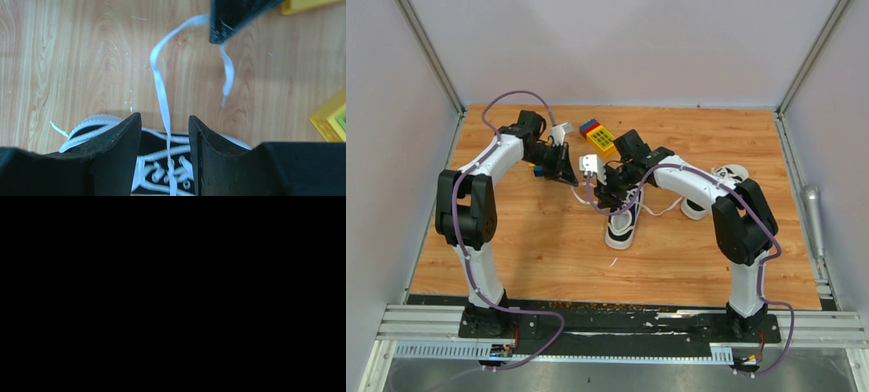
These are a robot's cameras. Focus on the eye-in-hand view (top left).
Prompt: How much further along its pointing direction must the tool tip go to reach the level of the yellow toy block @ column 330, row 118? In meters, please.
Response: approx. 0.042 meters

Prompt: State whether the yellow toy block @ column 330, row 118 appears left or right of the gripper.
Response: right

